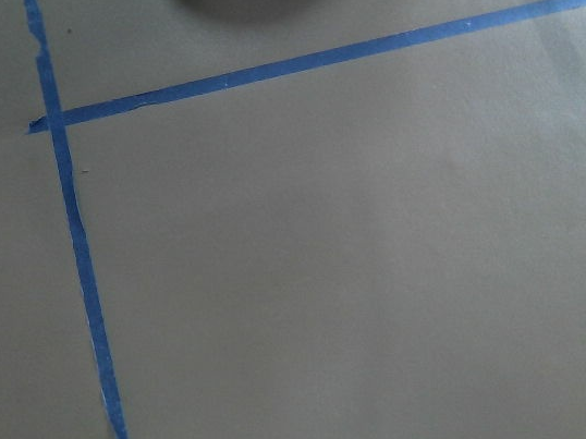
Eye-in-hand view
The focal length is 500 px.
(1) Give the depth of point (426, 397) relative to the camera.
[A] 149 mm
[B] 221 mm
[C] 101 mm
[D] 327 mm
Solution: [D]
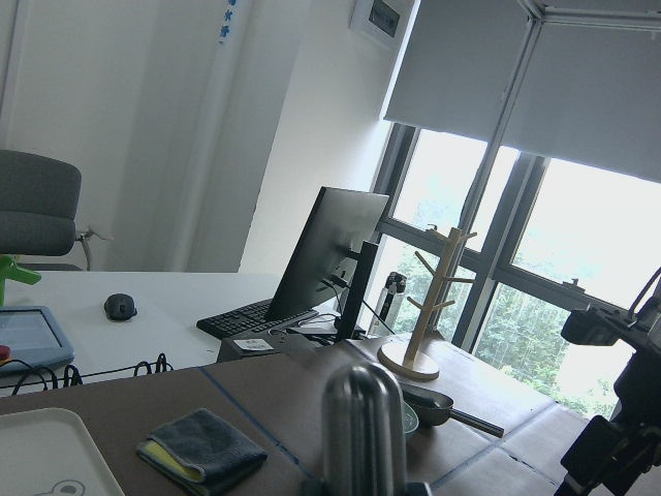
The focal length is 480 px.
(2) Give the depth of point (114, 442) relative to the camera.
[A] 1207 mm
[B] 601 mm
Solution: [B]
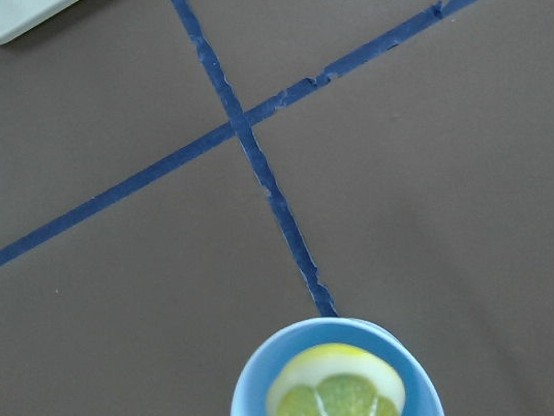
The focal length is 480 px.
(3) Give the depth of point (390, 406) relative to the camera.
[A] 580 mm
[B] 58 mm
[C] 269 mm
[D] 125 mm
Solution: [D]
